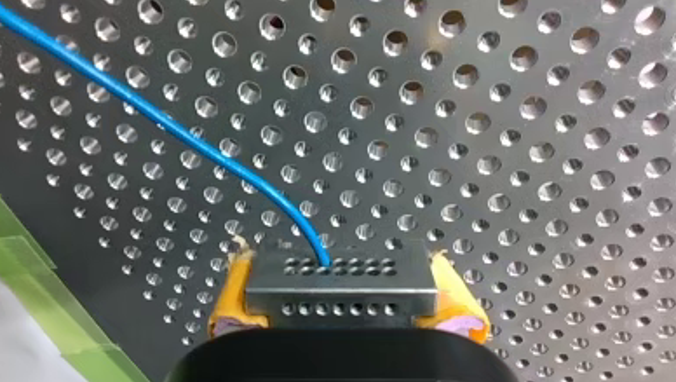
Distance of the spot at pixel column 321, row 375 from the lens?
1. 75 mm
2. 161 mm
1. 75 mm

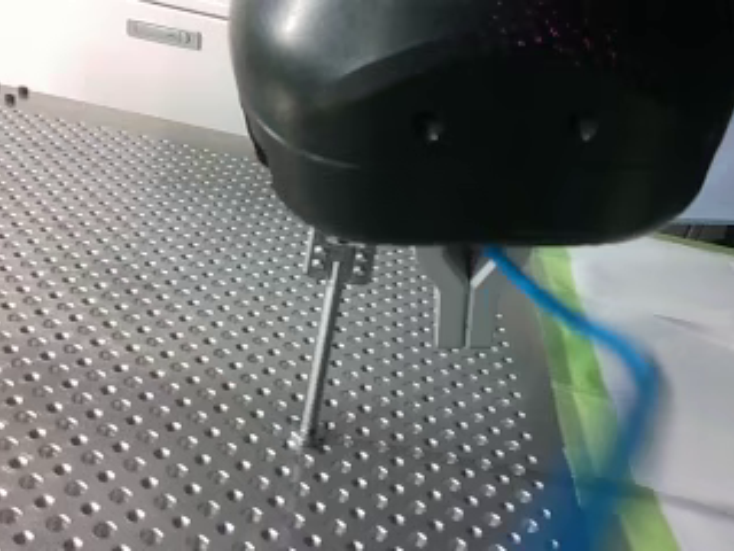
Distance of the clip near column 322, row 338 from the lens?
1. 34 mm
2. 75 mm
3. 352 mm
4. 162 mm
3. 352 mm

